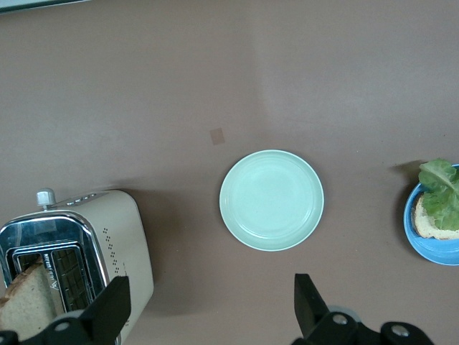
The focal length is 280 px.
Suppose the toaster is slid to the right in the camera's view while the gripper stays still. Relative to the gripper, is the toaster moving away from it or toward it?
toward it
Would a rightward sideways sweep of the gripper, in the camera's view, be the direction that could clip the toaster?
no
